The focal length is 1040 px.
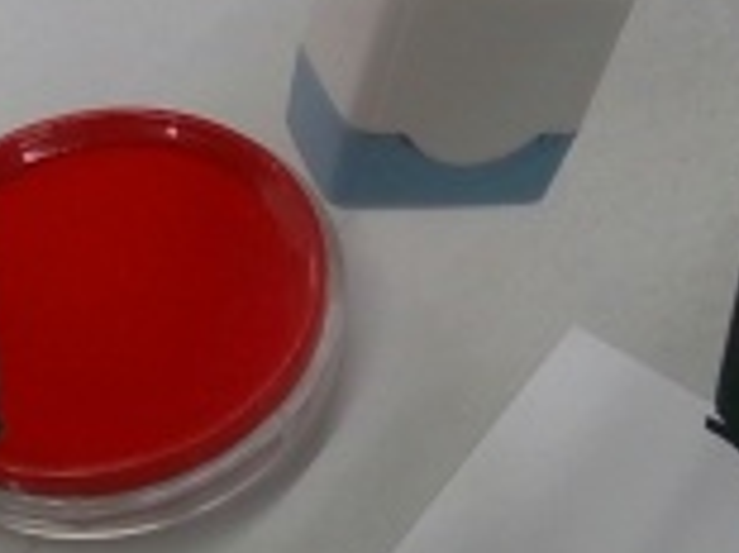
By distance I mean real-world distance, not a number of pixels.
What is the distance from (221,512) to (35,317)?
4.4 cm

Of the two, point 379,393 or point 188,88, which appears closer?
point 379,393

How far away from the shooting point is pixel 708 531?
15.9cm

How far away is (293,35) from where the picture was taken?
0.225 metres

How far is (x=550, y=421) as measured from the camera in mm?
170

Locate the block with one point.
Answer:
(464, 50)

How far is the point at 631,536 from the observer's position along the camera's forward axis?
158mm

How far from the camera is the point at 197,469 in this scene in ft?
0.495

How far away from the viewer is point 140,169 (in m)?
0.185

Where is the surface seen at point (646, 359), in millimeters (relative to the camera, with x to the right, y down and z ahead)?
(46, 14, 177)

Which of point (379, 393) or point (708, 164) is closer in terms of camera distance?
point (379, 393)

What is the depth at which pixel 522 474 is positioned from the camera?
0.164 metres

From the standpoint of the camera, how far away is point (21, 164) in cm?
18.4

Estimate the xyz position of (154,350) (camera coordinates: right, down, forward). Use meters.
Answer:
(-0.034, 0.012, 0.162)

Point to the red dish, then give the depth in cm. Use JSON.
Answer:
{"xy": [145, 307], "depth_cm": 16.7}

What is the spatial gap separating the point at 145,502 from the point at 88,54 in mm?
111

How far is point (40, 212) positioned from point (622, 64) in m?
0.121

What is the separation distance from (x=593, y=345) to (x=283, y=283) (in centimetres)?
5.4

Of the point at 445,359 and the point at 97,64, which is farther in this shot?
the point at 97,64
